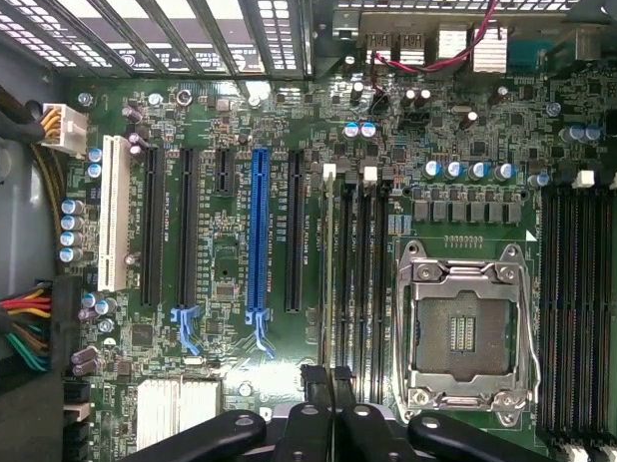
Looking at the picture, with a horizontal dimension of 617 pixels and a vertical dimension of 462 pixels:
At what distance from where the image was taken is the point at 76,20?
17.1cm

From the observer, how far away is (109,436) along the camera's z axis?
22.5 centimetres

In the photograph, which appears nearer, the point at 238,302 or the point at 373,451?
the point at 373,451

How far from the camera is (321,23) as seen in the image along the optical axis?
0.201 m

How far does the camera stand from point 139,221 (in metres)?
0.227

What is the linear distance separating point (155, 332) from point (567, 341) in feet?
0.767

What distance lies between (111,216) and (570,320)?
0.857 ft

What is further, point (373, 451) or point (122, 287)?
point (122, 287)

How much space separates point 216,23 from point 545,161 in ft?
0.623

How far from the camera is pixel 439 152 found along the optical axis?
22.4 centimetres

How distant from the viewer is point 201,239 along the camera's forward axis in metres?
0.226

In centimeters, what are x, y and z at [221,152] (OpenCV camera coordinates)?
(-4.8, -4.3, 21.7)

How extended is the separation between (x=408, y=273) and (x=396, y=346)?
1.63 inches

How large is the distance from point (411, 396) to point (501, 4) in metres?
0.204

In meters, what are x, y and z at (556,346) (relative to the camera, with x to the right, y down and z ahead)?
(0.140, 0.065, 0.219)

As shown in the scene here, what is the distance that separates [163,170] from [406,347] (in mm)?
172

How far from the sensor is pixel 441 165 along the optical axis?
0.224 metres

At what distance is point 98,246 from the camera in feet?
0.746

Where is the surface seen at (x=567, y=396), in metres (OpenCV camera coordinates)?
(0.145, 0.093, 0.217)

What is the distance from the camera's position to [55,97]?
0.225 meters
